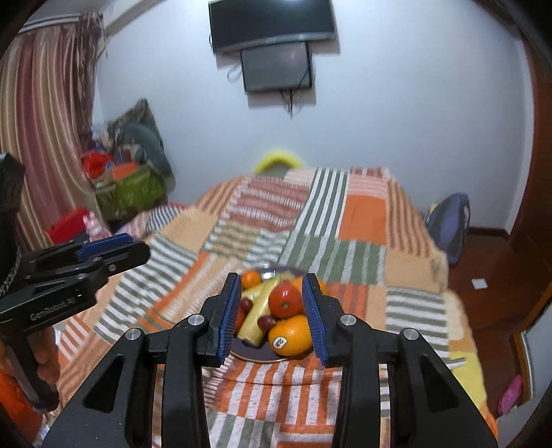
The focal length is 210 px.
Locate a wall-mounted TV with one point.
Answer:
(273, 26)

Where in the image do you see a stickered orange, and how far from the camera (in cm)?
(290, 336), 23.1 cm

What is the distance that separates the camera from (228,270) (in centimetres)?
41.6

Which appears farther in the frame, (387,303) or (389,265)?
(389,265)

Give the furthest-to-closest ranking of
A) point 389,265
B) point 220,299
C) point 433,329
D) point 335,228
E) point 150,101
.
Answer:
point 150,101, point 335,228, point 389,265, point 433,329, point 220,299

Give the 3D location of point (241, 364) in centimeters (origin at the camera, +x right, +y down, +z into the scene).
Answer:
(-4.0, 18.9, 25.2)

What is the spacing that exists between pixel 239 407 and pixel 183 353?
223 mm

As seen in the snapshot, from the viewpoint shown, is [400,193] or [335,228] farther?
[400,193]

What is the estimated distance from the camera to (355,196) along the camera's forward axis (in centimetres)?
54.9

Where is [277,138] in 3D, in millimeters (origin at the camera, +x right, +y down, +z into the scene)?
(46, -560, 1242)

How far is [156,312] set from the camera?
339 millimetres

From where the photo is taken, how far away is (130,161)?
1280 millimetres

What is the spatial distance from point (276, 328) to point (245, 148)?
50.00 inches

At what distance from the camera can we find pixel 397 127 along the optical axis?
100.2cm

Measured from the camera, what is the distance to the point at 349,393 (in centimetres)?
4.3

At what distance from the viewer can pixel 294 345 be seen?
8.99 inches

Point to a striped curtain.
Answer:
(40, 121)

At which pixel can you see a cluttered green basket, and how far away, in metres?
(129, 193), 1.249 metres

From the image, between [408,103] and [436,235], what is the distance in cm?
82.9

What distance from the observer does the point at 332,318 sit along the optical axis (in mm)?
79

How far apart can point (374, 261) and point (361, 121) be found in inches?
39.45
